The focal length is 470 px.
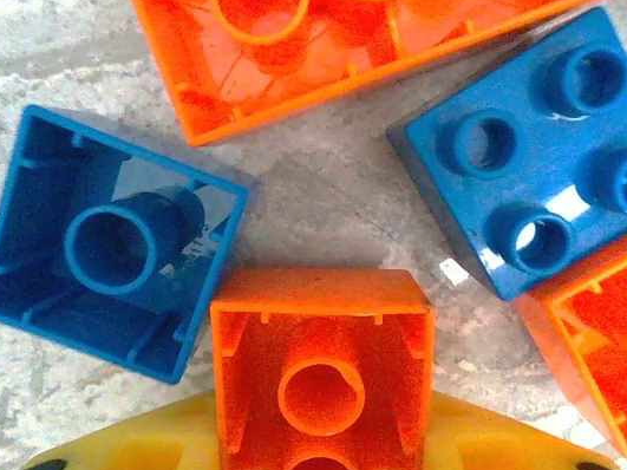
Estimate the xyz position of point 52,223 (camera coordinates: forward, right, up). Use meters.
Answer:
(0.081, -0.046, 0.002)

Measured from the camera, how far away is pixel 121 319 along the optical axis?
0.265ft

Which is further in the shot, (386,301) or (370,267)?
(370,267)

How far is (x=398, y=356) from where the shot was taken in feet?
0.258

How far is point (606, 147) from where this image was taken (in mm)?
66

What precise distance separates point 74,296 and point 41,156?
0.084ft

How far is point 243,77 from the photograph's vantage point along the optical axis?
8.2 cm

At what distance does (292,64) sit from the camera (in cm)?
7.9

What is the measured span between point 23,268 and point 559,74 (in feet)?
0.278

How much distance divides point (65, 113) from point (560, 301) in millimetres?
79

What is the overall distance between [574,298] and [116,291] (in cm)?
7.3

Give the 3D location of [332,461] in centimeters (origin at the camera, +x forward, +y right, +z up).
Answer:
(7.7, 0.3, -3.8)

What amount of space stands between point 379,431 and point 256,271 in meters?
0.036

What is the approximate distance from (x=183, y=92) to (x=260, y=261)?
37mm

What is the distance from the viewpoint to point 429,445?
6.7 centimetres

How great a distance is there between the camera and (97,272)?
7.1cm

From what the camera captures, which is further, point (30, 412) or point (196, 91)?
point (30, 412)

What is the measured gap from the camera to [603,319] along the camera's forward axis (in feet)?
0.241

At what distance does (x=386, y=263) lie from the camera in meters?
0.089

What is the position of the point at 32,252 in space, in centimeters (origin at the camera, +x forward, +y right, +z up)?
(7.7, -4.7, -0.3)
